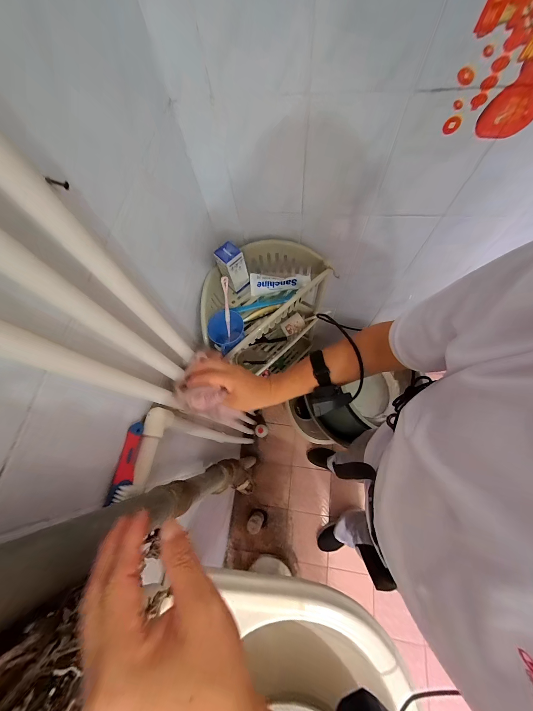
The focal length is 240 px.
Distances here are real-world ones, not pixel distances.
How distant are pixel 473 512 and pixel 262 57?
563 millimetres

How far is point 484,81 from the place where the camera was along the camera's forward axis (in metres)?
0.335

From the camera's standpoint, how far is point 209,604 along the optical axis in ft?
0.520

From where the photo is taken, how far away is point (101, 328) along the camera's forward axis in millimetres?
266

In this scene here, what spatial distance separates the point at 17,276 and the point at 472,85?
1.968 feet

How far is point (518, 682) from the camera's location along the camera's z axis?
0.481 feet

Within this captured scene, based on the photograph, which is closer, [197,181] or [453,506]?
[453,506]

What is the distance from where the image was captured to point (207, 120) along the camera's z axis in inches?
16.17

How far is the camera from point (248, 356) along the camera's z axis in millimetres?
905

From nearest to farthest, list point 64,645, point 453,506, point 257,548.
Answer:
point 64,645 < point 453,506 < point 257,548

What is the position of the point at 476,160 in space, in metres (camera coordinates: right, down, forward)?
(0.368, -0.341, 0.420)

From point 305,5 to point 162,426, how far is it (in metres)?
0.528

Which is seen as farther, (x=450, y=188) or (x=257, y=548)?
(x=257, y=548)

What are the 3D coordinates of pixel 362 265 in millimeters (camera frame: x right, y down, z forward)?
(287, -268, 717)

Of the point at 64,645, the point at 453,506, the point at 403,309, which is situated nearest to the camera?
the point at 64,645

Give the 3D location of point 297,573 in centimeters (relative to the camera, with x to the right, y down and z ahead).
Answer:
(15.0, 104.3, 114.9)

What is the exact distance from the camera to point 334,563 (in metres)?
1.139

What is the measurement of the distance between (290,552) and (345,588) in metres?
0.272

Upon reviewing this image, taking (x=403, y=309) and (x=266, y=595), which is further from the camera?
(x=403, y=309)

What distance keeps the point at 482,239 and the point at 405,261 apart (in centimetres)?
16.3

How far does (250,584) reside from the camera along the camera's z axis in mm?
494

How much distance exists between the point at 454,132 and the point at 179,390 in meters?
0.620

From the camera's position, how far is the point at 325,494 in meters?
1.264
